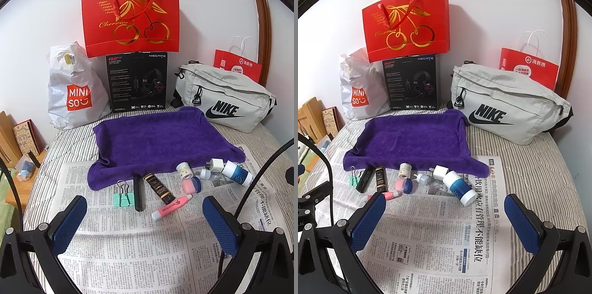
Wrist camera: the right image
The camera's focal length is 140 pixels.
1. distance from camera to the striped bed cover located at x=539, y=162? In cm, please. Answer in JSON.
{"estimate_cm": 34.5}
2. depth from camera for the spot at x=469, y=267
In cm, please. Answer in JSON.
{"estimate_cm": 17.3}
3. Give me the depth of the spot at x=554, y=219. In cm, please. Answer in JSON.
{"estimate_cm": 21.6}
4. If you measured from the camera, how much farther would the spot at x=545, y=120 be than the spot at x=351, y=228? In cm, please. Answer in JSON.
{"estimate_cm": 27.4}
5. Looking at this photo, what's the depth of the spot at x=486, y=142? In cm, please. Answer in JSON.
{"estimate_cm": 41.3}
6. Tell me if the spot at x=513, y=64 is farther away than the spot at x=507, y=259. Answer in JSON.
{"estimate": true}
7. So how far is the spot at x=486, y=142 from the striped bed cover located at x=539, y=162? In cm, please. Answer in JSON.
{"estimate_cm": 18.1}
